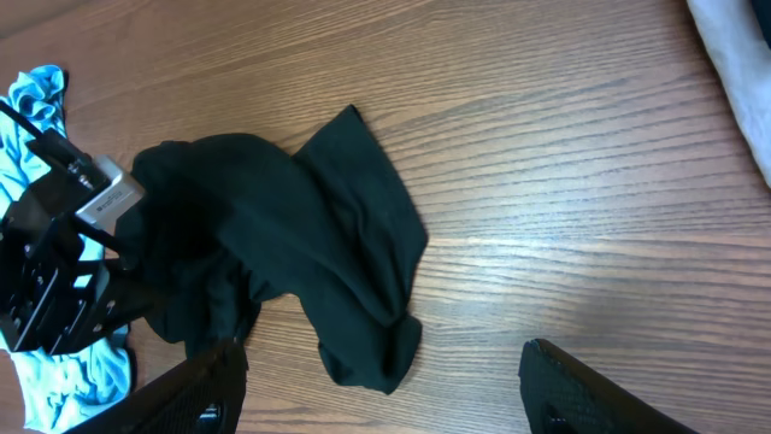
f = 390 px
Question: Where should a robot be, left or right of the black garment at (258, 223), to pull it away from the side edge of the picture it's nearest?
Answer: right

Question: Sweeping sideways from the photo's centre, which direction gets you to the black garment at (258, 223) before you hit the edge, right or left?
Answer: left

